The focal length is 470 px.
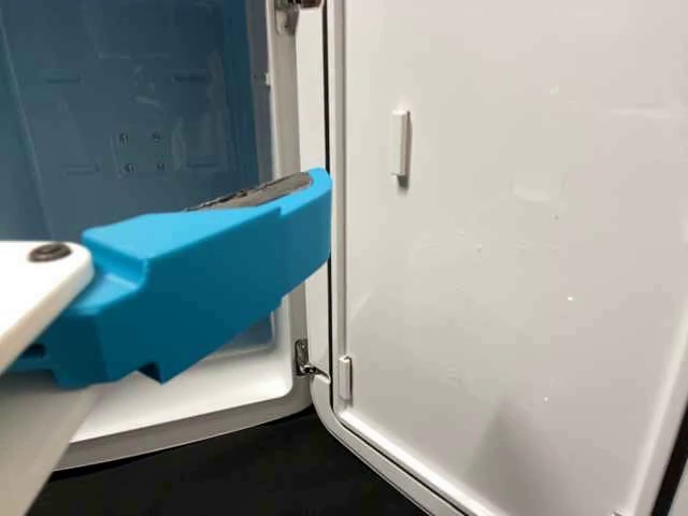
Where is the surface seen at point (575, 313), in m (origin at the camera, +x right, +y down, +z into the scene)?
(0.104, 0.024, 0.209)

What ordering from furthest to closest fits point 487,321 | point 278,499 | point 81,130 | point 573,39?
1. point 81,130
2. point 278,499
3. point 487,321
4. point 573,39

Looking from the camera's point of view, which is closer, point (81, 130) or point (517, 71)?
point (517, 71)

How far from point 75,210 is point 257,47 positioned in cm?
28.7

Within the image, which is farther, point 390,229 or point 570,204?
point 390,229

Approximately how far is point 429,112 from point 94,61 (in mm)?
367

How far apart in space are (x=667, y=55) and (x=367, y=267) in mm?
186

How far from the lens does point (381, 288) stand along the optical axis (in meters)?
0.299

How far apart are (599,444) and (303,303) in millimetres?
214

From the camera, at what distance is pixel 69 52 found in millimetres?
441

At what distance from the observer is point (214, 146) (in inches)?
19.81

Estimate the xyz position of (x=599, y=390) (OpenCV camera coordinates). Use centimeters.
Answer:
(11.5, 5.9, 21.1)

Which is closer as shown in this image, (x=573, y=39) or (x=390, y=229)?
(x=573, y=39)

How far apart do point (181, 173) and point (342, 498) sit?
35.5cm

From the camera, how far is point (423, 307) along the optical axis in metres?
0.277

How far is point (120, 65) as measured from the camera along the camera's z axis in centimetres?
45.7

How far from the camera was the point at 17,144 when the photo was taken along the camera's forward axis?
44.8 centimetres

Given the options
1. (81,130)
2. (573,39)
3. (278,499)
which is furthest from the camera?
(81,130)

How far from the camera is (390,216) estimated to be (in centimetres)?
27.6

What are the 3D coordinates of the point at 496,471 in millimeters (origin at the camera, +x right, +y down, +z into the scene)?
(89, 121, 268)

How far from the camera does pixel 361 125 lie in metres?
0.274

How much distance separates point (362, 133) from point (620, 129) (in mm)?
136

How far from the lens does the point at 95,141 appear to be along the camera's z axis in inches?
18.59
